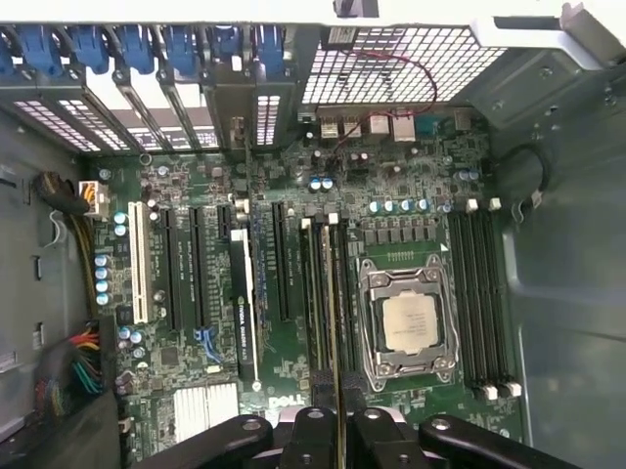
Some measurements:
> What depth does the camera see the spot at (590, 420) at?
24.9 cm
> the depth at the CPU socket at pixel (410, 323)?
30.1 cm
> Determine the distance from the expansion card at pixel (240, 294) to the CPU socket at pixel (410, 323).
14.5 cm
> Determine the distance from the spot at (410, 131) to the spot at (245, 114).
12.9 cm
> depth from camera for the expansion card at pixel (240, 294)
22.4 cm
> How far is the spot at (245, 114) from me, looking through this camera?
23.0 cm
